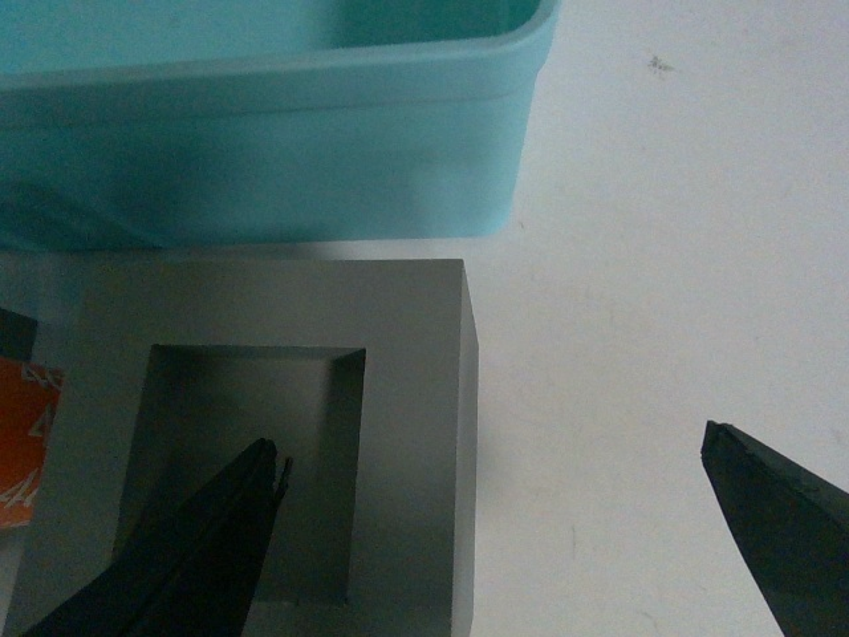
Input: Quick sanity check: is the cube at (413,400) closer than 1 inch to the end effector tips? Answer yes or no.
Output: yes
